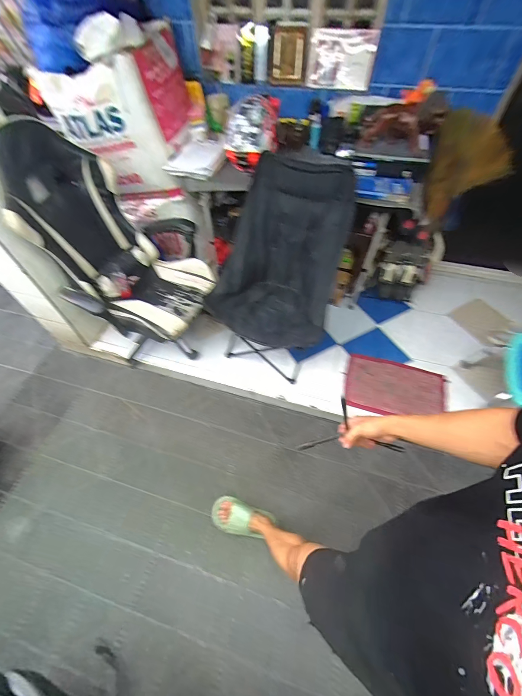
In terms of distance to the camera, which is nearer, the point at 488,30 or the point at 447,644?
the point at 447,644

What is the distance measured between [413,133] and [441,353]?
1.151 m

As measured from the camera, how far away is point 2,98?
161.5cm

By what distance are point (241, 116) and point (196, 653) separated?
2225 millimetres

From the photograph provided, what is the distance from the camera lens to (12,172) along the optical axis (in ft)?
3.698

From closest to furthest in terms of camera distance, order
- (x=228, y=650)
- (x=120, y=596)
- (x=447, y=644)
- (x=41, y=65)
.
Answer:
(x=447, y=644) < (x=228, y=650) < (x=120, y=596) < (x=41, y=65)

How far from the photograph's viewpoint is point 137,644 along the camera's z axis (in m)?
1.075

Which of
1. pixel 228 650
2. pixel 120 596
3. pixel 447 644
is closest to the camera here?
pixel 447 644

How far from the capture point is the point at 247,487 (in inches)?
53.44

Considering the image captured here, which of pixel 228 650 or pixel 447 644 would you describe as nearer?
pixel 447 644

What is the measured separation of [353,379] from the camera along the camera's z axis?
158.6cm

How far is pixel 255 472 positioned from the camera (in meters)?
1.400

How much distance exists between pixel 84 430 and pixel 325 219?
165.3cm

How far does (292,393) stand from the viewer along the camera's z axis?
1.581m

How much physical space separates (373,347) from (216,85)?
69.51 inches

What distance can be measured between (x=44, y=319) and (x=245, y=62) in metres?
1.785

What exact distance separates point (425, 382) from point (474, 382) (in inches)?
9.85

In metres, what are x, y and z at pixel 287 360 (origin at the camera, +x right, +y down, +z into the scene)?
(0.153, 0.072, 1.670)

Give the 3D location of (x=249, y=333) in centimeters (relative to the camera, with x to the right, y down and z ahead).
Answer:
(-5.6, -7.1, 144.2)

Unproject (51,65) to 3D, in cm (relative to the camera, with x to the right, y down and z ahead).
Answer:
(-93.0, -125.4, 129.1)

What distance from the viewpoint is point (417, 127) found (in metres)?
1.383

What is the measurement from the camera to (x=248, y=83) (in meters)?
1.635

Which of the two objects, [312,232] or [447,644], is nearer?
[447,644]
